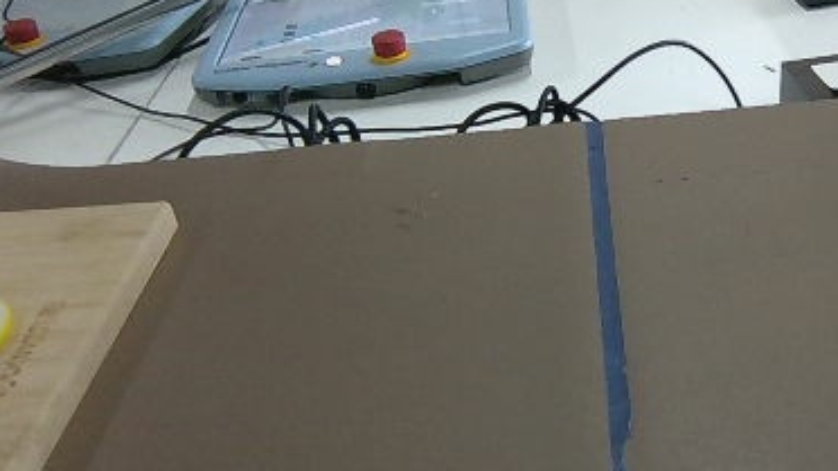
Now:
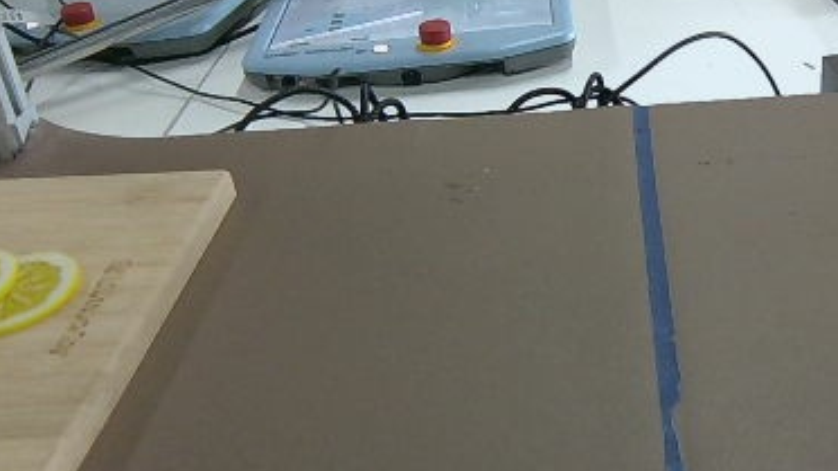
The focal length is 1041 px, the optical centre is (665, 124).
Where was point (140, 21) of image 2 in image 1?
[87, 37]
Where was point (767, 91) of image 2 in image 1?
[725, 100]
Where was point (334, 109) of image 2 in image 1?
[284, 128]
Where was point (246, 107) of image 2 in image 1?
[197, 124]
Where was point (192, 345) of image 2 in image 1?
[129, 390]
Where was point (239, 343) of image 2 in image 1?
[178, 387]
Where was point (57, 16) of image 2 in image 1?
[1, 34]
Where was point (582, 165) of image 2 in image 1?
[534, 186]
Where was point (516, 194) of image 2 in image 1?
[467, 219]
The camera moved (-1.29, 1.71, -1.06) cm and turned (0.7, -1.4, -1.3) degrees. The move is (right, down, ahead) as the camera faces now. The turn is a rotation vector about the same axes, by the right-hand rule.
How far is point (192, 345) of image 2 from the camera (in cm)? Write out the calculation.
In image 1: (129, 390)
Lens distortion: small
With the camera's turn undone = (129, 390) rotated by (-0.7, 1.4, 1.3) degrees = (153, 388)
Disparity in y = 388 - 345 = 43 px
Pixels from centre = 388 - 124 = 264 px
Depth = (focal length · move down - pixels from centre · move ahead) / disparity = (1041 · 1.71 - 264 · (-1.06)) / 43 = (1780.11 - (-279.84)) / 43 = 2059.95 / 43 = 47.9 cm
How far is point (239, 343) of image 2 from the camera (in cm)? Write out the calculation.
In image 1: (178, 387)
Lens distortion: small
With the camera's turn undone = (178, 387) rotated by (-0.7, 1.4, 1.3) degrees = (201, 387)
Disparity in y = 387 - 343 = 44 px
Pixels from centre = 387 - 124 = 263 px
Depth = (focal length · move down - pixels from centre · move ahead) / disparity = (1041 · 1.71 - 263 · (-1.06)) / 44 = (1780.11 - (-278.78)) / 44 = 2058.89 / 44 = 46.8 cm
